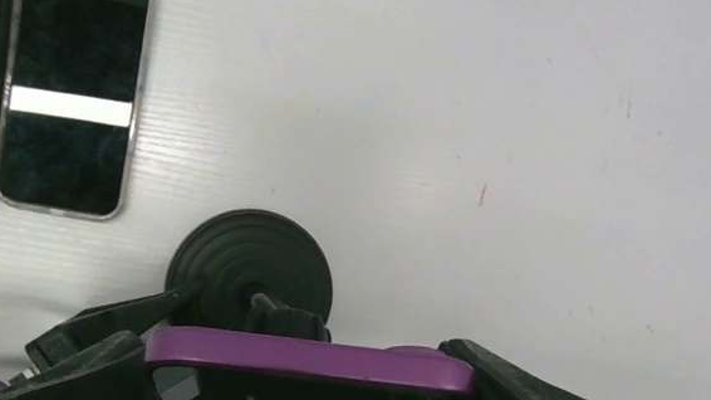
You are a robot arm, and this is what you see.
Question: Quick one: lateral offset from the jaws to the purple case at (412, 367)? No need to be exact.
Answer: 1 in right

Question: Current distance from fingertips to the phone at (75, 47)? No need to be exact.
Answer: 10 in

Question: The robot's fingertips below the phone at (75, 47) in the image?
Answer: yes

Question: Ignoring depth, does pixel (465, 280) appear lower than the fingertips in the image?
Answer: no

